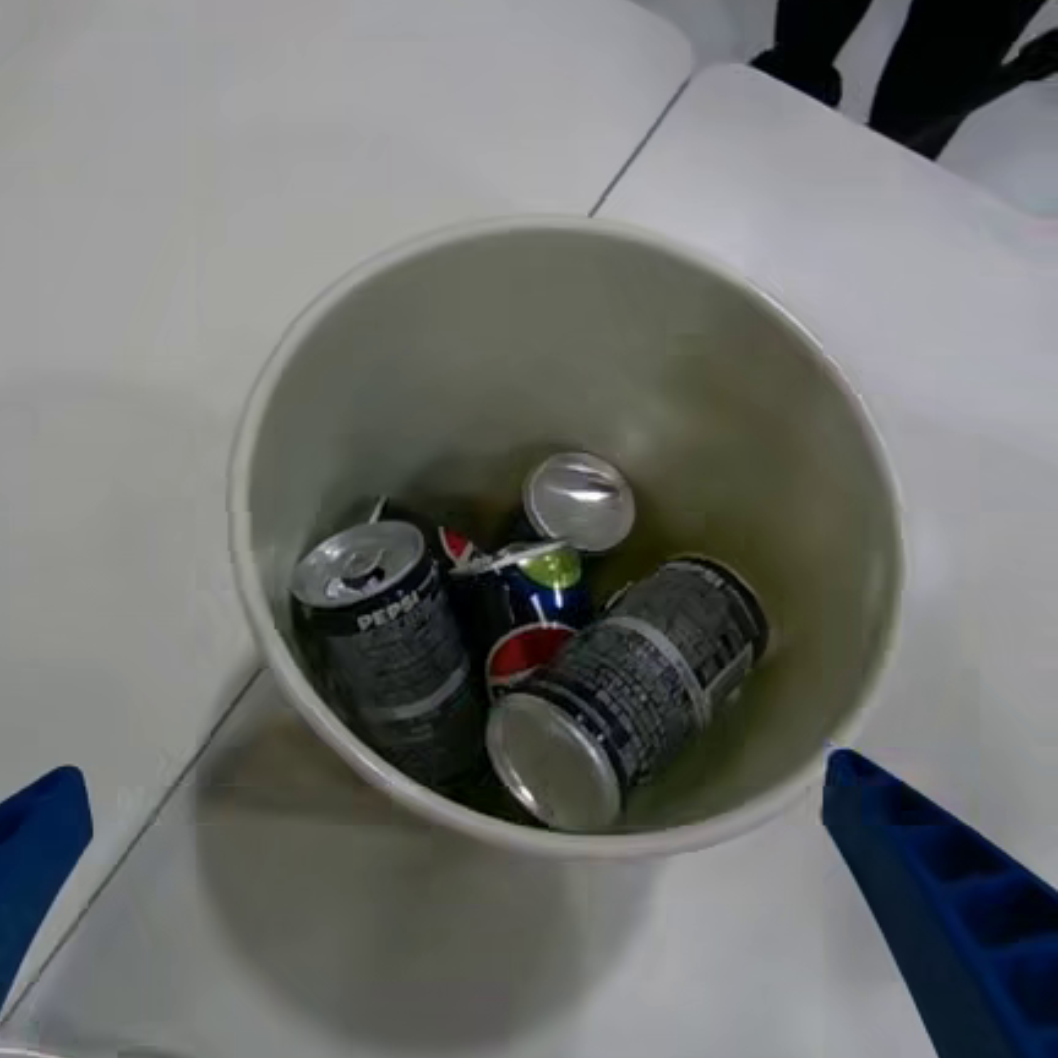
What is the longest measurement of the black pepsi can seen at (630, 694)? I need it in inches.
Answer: 4.3 in
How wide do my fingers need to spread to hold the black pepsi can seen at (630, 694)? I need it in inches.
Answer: 1.9 in
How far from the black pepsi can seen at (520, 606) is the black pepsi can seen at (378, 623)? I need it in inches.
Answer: 2.4 in
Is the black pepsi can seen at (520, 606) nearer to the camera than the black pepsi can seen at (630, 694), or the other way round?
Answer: the black pepsi can seen at (630, 694)
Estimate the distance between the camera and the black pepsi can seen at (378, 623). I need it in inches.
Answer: 12.6 in
